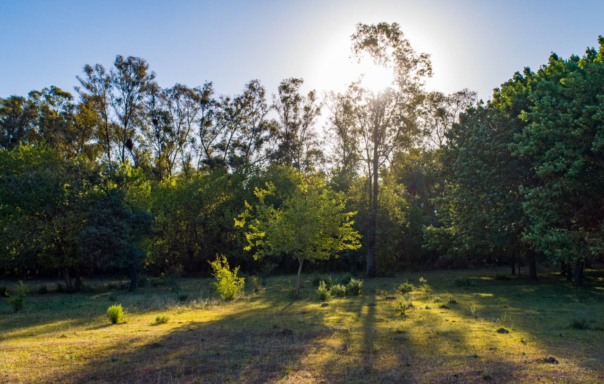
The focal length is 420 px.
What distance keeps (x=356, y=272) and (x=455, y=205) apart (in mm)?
16484

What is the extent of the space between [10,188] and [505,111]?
95.5 ft

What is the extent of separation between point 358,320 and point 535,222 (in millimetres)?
10437

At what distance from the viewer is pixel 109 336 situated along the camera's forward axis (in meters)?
12.3

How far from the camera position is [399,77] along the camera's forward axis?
3475 centimetres

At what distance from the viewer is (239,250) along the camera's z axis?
40.4 metres

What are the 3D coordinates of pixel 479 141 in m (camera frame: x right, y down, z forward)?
(9.41, -2.71, 22.48)

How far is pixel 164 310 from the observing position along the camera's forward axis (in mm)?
18156

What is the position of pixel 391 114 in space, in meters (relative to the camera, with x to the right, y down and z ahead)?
(7.45, -6.48, 35.25)

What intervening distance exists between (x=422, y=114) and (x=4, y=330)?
3228 cm

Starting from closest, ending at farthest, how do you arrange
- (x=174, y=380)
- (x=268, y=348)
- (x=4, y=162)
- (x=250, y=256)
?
1. (x=174, y=380)
2. (x=268, y=348)
3. (x=4, y=162)
4. (x=250, y=256)

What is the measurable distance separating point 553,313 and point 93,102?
46.6 metres

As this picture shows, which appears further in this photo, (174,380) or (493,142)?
(493,142)

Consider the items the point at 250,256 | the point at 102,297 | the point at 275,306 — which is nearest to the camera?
the point at 275,306

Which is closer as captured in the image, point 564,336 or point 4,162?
point 564,336

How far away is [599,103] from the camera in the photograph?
54.5ft

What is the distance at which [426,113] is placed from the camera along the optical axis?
139 feet

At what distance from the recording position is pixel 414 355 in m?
9.88

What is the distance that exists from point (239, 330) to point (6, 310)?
1227 cm

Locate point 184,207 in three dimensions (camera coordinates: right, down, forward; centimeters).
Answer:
(-1144, 151, 4112)

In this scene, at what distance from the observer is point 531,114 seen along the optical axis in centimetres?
1866

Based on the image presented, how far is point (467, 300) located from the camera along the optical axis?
1966cm

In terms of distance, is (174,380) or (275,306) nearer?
(174,380)
